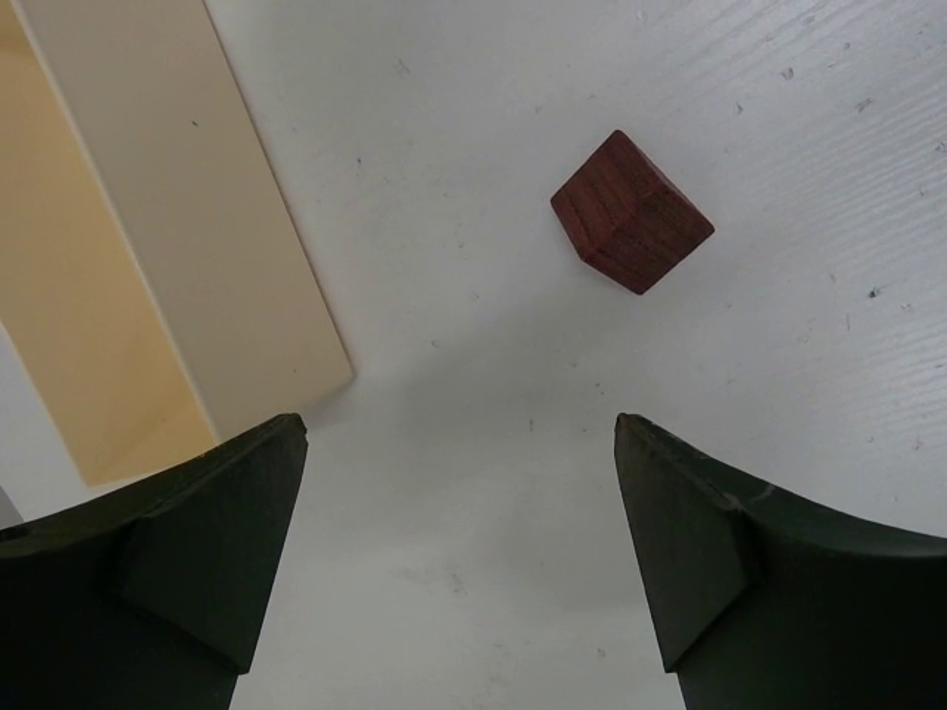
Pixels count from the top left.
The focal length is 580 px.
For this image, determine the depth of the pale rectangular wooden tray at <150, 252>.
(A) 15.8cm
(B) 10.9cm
A
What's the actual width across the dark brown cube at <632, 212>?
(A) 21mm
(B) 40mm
B
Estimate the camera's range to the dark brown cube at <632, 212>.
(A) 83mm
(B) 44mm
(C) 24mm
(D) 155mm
D
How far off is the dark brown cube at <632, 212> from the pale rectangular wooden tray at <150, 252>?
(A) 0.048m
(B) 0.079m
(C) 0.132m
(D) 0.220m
C
